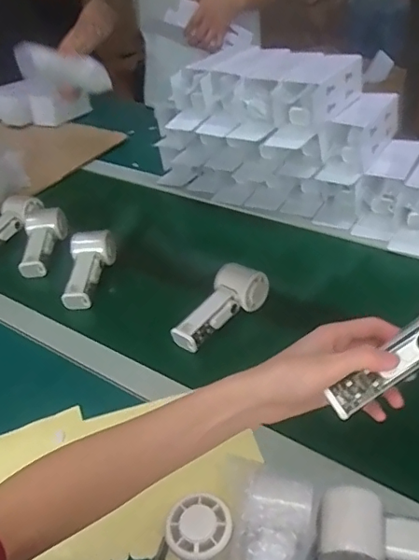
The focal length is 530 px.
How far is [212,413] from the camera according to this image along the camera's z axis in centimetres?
40.0

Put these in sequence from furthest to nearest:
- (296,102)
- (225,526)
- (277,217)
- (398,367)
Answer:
(277,217) > (296,102) > (225,526) > (398,367)

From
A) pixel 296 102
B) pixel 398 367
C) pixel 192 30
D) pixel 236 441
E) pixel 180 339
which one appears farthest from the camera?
pixel 192 30

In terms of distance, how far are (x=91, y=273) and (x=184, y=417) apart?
0.47 metres

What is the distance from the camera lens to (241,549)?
413 millimetres

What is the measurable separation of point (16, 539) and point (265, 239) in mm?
752

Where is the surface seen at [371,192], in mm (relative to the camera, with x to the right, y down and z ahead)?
(279, -149, 904)

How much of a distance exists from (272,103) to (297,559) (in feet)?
2.32

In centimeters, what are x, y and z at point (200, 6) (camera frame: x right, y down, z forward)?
(-1.9, -59.3, 117.4)

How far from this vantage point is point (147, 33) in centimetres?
138.3

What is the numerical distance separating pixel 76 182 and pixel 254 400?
94.8cm

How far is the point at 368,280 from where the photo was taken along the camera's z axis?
1.01 metres

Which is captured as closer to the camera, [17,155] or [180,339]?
[180,339]

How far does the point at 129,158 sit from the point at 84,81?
19.4 cm

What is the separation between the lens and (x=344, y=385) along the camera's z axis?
39.5 cm

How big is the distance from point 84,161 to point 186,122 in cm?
29.2

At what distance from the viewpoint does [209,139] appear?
3.410 ft

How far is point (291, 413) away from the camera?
41.4cm

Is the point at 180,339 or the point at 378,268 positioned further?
the point at 378,268

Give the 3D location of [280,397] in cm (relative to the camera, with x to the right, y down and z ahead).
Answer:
(5.4, 9.0, 39.6)

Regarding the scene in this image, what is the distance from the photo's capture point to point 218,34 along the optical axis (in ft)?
3.92

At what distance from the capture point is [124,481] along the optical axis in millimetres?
399

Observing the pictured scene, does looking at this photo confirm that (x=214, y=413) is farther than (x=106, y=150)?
No
